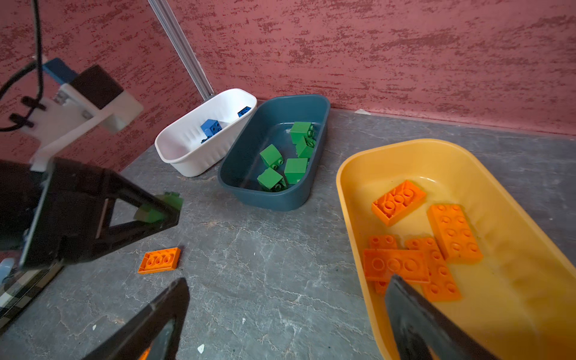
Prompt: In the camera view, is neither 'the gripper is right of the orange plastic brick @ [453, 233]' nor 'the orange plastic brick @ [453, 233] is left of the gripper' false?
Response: no

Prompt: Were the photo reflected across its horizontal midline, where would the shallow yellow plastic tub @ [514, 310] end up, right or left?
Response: right

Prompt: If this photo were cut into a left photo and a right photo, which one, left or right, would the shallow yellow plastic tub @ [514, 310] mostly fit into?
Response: right

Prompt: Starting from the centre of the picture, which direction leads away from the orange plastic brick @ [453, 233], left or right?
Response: left

